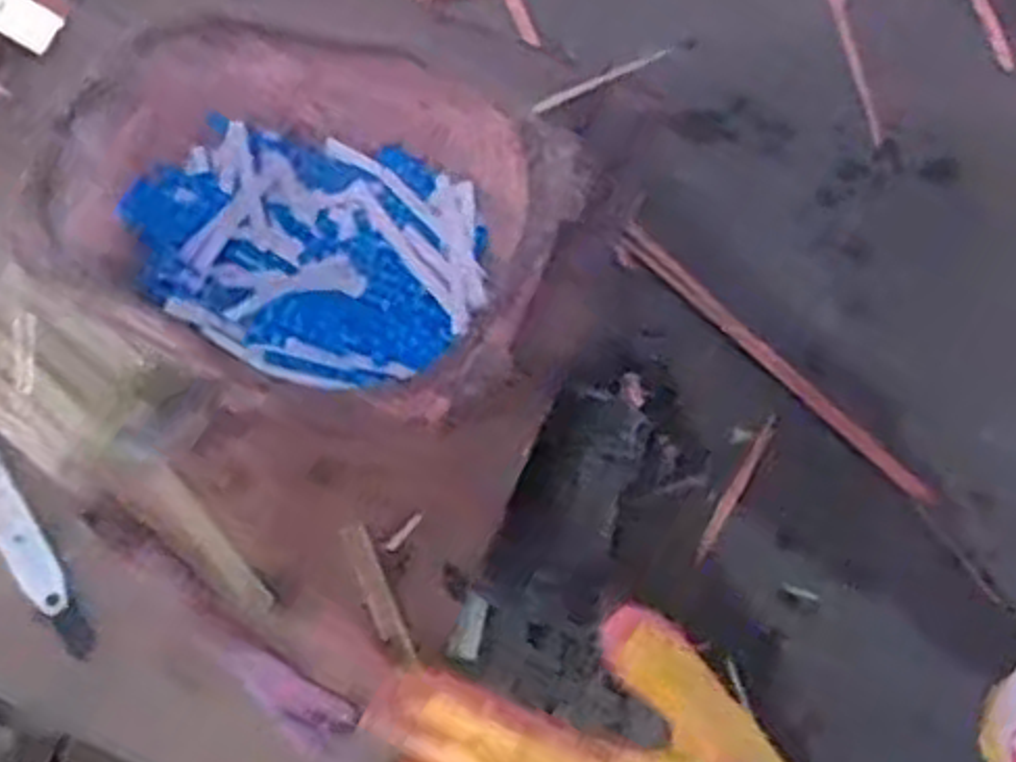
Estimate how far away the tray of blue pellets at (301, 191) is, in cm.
74.4
